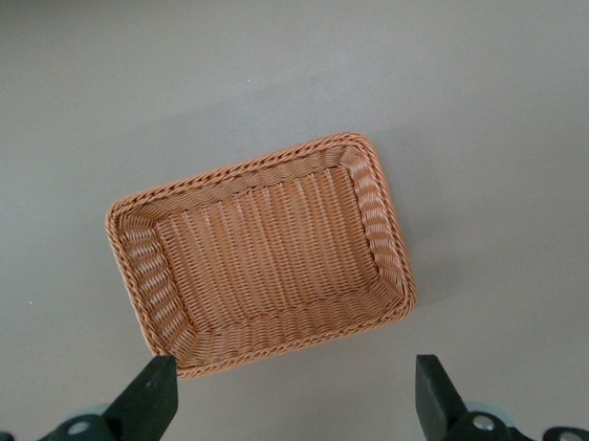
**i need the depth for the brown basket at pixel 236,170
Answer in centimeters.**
about 48.6 centimetres

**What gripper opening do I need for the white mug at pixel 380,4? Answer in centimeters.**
not in this picture

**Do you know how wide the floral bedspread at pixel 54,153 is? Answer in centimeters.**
not found

